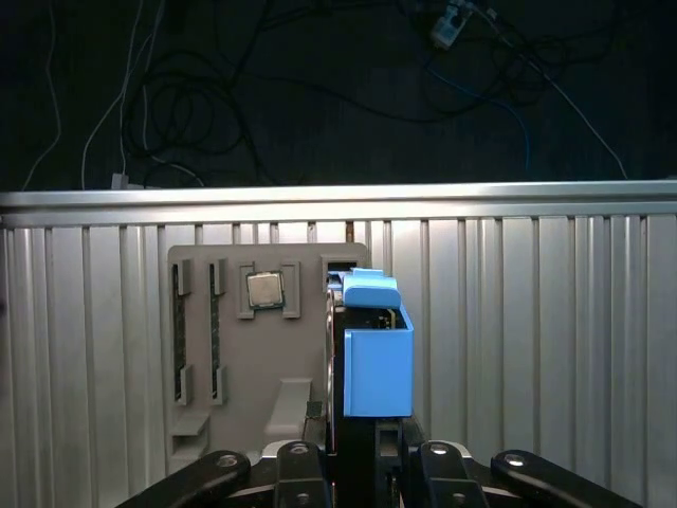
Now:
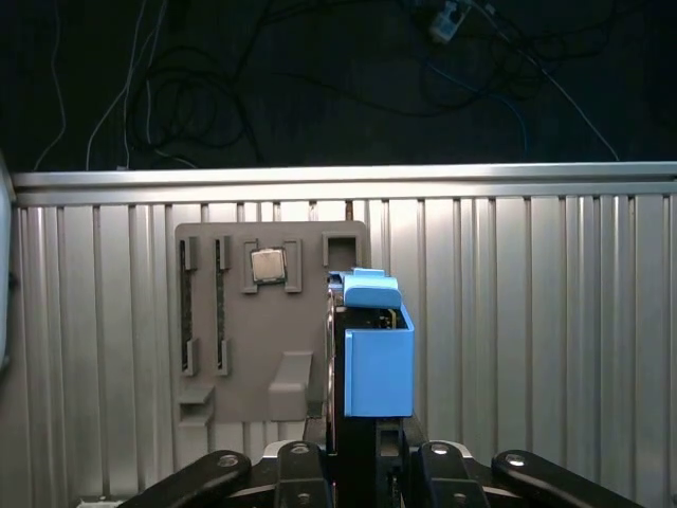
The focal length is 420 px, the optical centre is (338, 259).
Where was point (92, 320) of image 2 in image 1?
[82, 346]
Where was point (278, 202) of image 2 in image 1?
[276, 223]
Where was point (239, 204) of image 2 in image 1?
[235, 225]
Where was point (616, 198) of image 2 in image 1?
[627, 218]
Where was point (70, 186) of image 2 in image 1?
[58, 206]
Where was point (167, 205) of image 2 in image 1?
[160, 226]
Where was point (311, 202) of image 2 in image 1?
[310, 223]
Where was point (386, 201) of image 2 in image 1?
[388, 222]
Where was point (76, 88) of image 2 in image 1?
[72, 94]
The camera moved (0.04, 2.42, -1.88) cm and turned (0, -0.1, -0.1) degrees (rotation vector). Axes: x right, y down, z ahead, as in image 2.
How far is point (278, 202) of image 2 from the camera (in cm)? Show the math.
Same point in image 1: (276, 223)
Lens distortion: small
With the camera's turn undone = (276, 223) rotated by (0, 0.1, 0.1) degrees = (277, 223)
Disparity in y = 223 − 202 = 21 px
Pixels from centre = 223 − 259 = -36 px
Depth = (focal length × move down − pixels from centre × move ahead) / disparity = (420 × 2.42 − (-36) × (-1.88)) / 21 = (1016.4 − 67.68) / 21 = 948.72 / 21 = 45.2 cm
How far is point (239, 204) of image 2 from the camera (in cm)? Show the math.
Same point in image 1: (235, 225)
Lens distortion: small
With the camera's turn undone = (235, 225) rotated by (0, 0.1, 0.1) degrees = (236, 225)
Disparity in y = 225 − 204 = 21 px
Pixels from centre = 225 − 259 = -34 px
Depth = (focal length × move down − pixels from centre × move ahead) / disparity = (420 × 2.42 − (-34) × (-1.88)) / 21 = (1016.4 − 63.92) / 21 = 952.48 / 21 = 45.4 cm
